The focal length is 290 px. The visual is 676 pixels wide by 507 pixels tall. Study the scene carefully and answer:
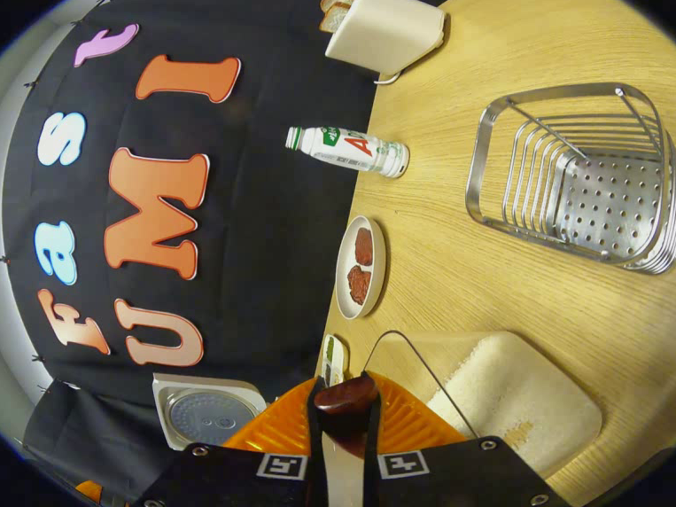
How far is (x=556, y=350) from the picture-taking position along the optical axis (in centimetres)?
13.5

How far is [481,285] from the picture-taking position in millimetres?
224

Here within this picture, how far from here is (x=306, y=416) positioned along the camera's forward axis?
96 mm

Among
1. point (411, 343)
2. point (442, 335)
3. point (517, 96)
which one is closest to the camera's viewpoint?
point (517, 96)

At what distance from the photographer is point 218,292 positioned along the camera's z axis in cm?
77.5

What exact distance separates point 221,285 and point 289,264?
21.3 centimetres

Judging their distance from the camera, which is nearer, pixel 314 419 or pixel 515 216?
pixel 314 419

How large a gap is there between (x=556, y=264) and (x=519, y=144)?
112 mm

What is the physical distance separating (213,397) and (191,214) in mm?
508

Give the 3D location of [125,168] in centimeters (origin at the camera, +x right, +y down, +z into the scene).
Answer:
(-57.9, -25.8, 58.1)

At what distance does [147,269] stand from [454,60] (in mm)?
891

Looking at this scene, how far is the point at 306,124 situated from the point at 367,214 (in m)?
0.336

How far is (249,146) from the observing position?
64.6 centimetres

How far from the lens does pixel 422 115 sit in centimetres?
34.3

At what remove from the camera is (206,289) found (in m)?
0.762

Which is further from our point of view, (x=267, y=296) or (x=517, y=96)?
(x=267, y=296)

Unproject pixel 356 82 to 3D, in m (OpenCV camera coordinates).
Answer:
(0.048, -0.515, 0.633)

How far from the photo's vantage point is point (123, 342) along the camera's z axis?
2.439ft

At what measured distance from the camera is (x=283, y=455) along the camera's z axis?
6.5cm

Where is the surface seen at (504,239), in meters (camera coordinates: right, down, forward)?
(0.133, -0.012, 0.201)

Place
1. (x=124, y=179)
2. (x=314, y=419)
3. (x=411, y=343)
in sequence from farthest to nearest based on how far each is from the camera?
(x=124, y=179)
(x=411, y=343)
(x=314, y=419)

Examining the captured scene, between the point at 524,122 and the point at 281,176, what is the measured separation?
0.614 metres
